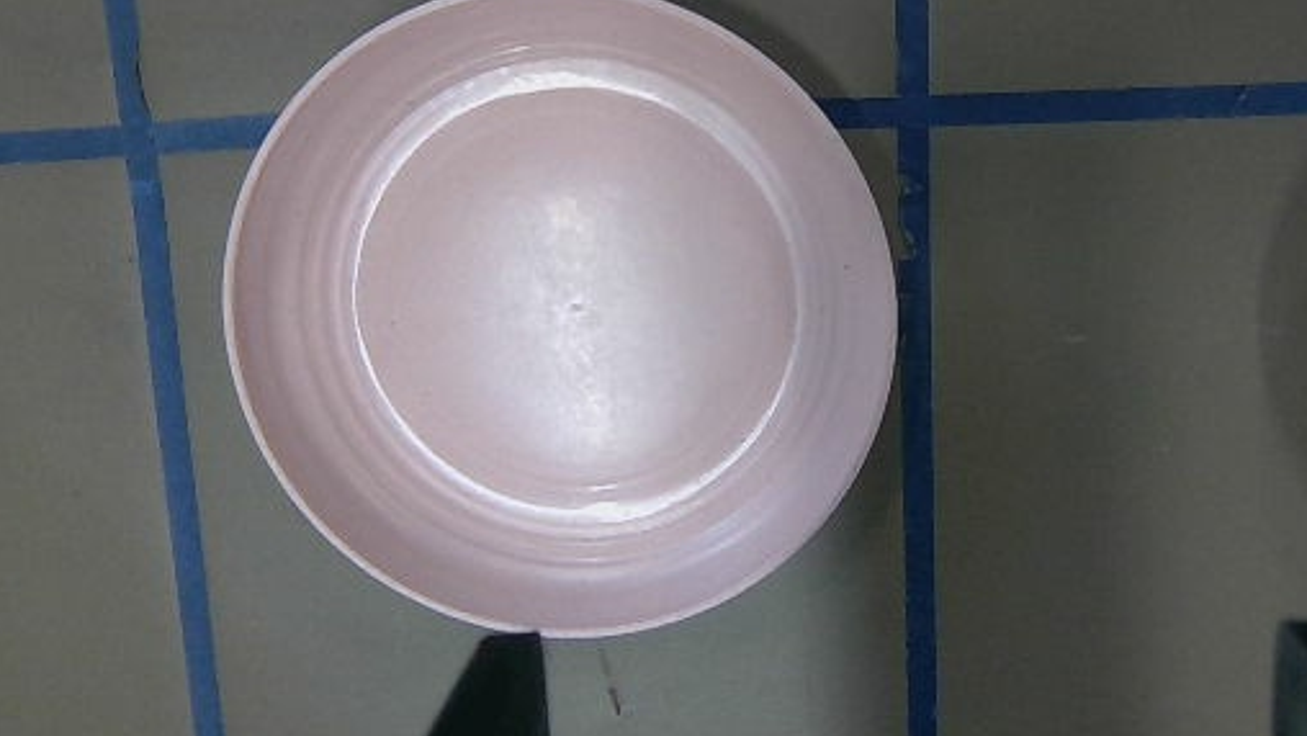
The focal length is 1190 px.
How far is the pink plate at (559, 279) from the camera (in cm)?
36.8
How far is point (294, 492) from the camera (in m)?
0.369
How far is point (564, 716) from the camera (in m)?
0.409
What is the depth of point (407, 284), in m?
0.381
